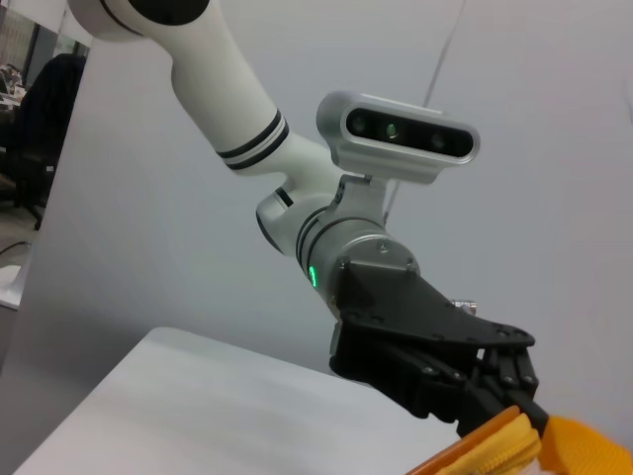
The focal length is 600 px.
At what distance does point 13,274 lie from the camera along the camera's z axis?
212.5 centimetres

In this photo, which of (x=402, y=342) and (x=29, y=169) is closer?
(x=402, y=342)

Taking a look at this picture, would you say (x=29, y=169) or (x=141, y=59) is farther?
(x=29, y=169)

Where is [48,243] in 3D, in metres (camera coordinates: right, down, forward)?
(-0.331, 0.006, 0.729)

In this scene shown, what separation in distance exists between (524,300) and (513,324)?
3.4cm

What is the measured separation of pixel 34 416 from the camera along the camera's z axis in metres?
0.762

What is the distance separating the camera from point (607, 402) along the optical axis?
0.793 meters

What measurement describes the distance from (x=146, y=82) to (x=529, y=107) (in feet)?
1.496

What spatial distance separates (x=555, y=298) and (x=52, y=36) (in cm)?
588.4

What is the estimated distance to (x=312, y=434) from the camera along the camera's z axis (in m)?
0.576

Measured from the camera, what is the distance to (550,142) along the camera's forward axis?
2.419ft

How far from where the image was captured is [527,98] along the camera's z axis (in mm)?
728

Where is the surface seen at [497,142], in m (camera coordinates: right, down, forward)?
(0.214, -0.119, 0.736)

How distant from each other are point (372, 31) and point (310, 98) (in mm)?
106

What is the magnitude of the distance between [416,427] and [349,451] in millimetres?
141

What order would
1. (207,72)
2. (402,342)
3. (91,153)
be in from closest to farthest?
(402,342), (207,72), (91,153)

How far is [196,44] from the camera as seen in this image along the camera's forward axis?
401mm

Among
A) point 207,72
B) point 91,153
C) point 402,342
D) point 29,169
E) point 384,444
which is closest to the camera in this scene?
point 402,342

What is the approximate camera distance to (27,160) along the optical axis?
3.599 m

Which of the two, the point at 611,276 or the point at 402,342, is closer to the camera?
the point at 402,342

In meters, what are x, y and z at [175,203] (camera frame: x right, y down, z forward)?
(-0.178, -0.043, 0.724)

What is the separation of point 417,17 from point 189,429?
20.37 inches

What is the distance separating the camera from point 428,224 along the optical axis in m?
0.752
